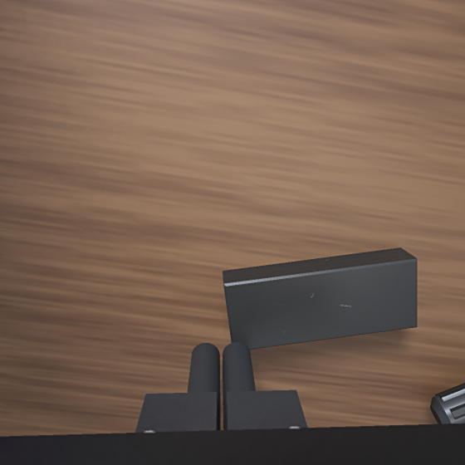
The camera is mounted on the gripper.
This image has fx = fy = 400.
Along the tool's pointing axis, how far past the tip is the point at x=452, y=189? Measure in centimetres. 1.6 cm
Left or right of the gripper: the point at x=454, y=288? Right
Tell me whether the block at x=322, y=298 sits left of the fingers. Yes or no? No
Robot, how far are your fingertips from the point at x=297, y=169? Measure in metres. 0.081 m
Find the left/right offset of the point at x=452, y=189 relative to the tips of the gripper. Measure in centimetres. Right: 9.5 cm
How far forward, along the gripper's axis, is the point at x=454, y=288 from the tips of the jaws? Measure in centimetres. 1.7 cm
